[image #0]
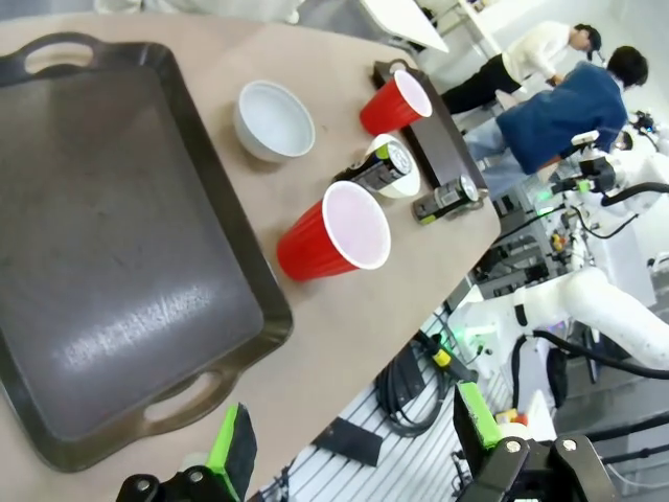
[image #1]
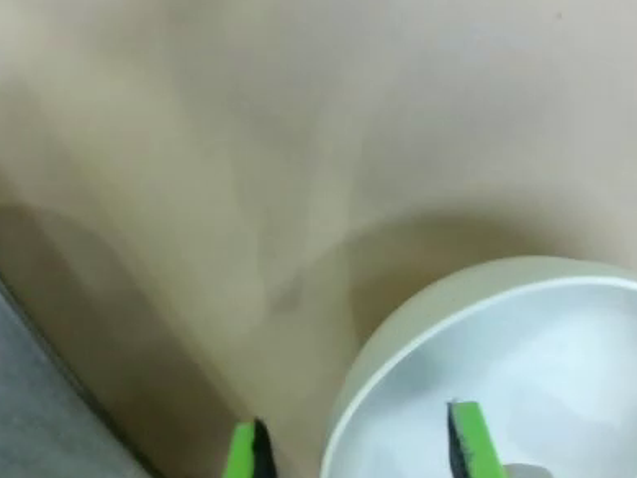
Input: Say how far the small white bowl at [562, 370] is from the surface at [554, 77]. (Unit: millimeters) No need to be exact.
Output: 82mm
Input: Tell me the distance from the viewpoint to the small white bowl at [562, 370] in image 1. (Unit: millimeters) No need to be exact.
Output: 154mm
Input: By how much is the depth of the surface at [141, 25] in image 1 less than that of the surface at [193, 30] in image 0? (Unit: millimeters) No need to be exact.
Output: 320mm
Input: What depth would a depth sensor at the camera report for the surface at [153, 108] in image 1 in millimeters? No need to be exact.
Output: 146mm
